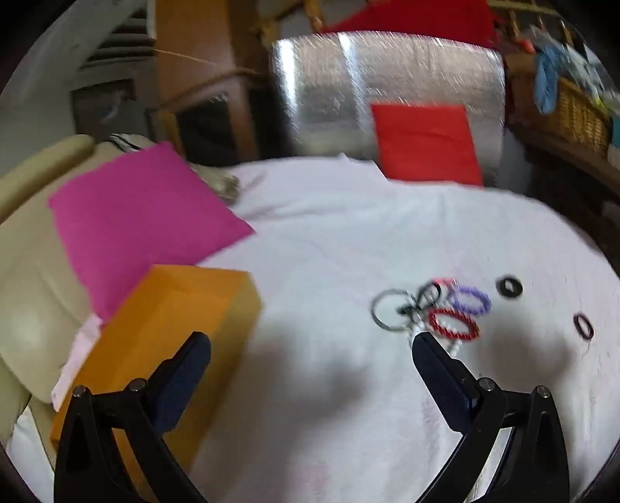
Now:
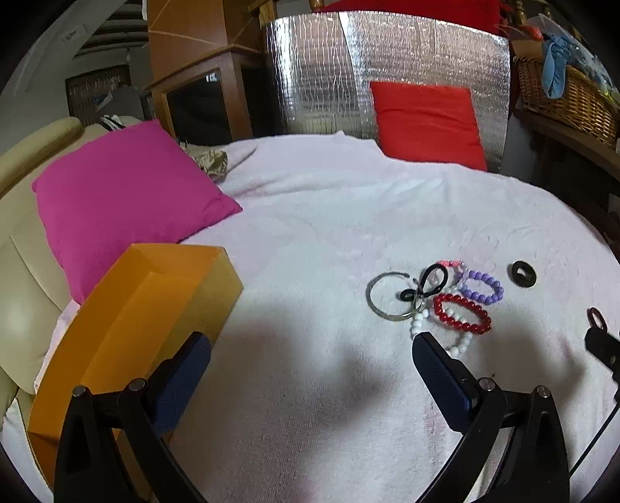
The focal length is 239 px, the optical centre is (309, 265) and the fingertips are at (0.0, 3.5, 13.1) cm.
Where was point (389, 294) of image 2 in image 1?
[390, 309]
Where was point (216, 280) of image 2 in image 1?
[238, 301]
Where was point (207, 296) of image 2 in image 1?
[230, 315]
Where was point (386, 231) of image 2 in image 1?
[387, 252]
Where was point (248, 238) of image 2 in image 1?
[262, 261]
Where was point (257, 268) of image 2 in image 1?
[274, 289]
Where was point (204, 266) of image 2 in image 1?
[227, 288]
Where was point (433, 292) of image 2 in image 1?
[428, 307]
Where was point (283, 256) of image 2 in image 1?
[295, 277]
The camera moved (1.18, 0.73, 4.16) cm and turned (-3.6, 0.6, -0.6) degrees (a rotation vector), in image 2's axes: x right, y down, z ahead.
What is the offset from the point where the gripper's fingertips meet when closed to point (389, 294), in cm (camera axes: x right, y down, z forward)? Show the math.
Match in image 1: (390, 309)
Lens distortion: small
With the camera's turn undone = (390, 309) rotated by (3.6, -0.6, 0.6) degrees = (386, 294)
Parallax in x = 386 − 389 = -3 px, too small to triangulate
Depth by eye ≈ 24.8 cm
Right of the camera ≈ 8.6 cm
Down from the camera ≈ 3.1 cm
Offset = (right, down, depth) − fingertips = (8.6, 3.1, 24.8) − (0.0, 3.5, 13.1) = (8.6, -0.4, 11.7) cm
Between the fingers? no
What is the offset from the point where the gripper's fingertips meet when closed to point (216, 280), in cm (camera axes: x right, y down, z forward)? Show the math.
Match in image 1: (238, 301)
Lens distortion: too large to triangulate
Depth by eye ≈ 22.2 cm
Right of the camera ≈ -9.2 cm
Down from the camera ≈ 1.4 cm
Offset = (right, down, depth) − fingertips = (-9.2, 1.4, 22.2) − (0.0, 3.5, 13.1) = (-9.2, -2.1, 9.1) cm
Between the fingers? no
